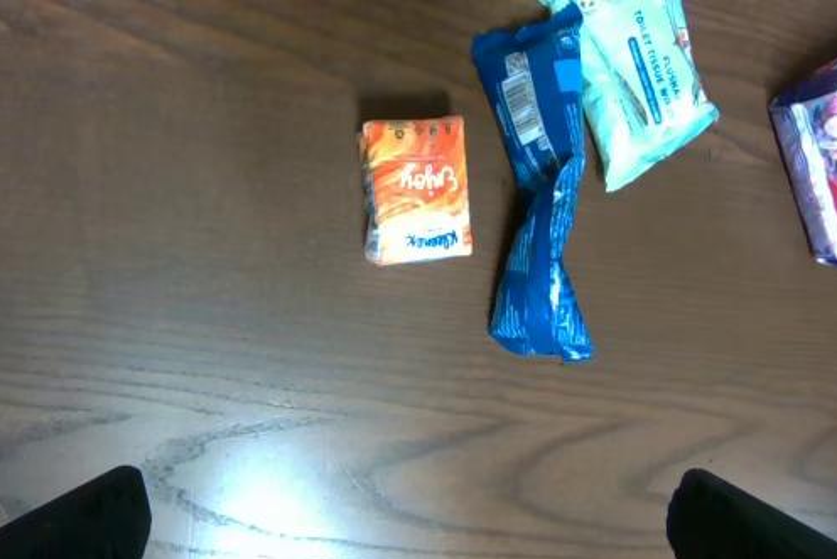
Query: how much to move the arm left or right and up or down so it lines up with the barcode at (520, 93)
Result: right: 2.4 inches and up: 1.8 inches
Query: how much further forward from the jaw tips to the barcode at (520, 93)
Result: approximately 9.4 inches
